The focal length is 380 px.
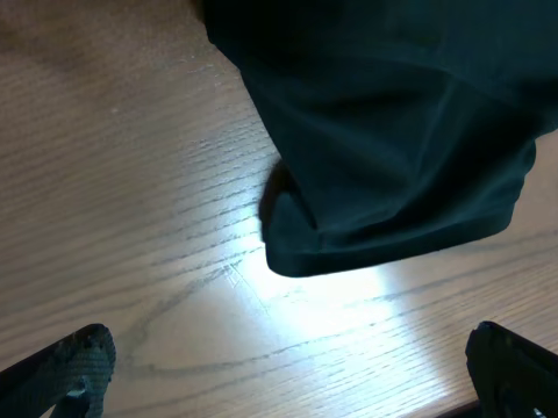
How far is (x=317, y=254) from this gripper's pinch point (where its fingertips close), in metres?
0.111

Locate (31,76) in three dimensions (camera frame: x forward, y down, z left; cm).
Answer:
(16.7, -5.8, 10.8)

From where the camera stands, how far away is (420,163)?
0.183m

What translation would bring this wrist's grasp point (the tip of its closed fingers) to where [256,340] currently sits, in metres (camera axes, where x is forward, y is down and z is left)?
(0.143, 0.049, 0.017)

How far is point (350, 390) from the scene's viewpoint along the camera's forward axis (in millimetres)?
268

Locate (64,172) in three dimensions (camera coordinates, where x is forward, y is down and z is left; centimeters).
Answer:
(18.4, -1.8, 10.3)

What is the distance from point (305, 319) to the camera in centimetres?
23.8

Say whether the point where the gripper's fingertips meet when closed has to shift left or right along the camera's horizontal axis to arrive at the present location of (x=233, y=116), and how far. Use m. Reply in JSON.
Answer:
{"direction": "left", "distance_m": 0.025}

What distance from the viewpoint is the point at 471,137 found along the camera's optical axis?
0.659 ft

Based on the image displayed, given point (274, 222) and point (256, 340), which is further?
point (256, 340)

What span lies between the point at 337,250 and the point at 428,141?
73mm

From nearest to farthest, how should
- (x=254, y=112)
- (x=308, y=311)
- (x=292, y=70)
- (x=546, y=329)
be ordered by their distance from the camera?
1. (x=292, y=70)
2. (x=254, y=112)
3. (x=308, y=311)
4. (x=546, y=329)

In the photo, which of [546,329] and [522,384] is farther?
[546,329]

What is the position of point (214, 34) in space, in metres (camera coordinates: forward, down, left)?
(0.163, -0.075, 0.028)

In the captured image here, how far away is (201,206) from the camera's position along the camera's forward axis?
0.658 ft

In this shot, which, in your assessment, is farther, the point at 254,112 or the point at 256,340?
the point at 256,340

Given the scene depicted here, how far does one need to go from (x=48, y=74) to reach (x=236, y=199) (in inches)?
3.99

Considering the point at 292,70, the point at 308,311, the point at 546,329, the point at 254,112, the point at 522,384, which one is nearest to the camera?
the point at 522,384

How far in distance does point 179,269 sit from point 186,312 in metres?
0.029

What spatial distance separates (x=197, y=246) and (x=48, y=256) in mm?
75

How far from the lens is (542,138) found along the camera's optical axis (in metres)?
0.216

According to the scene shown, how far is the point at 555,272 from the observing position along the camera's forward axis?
0.840 ft

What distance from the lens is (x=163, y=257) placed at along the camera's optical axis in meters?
0.208

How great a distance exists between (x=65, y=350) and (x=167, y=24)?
0.142 m

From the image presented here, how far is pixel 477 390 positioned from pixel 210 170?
14.8 centimetres

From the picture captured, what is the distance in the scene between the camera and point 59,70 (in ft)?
0.551

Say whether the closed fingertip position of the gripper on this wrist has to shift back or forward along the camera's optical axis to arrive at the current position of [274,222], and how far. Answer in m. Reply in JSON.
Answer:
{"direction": "forward", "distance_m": 0.100}
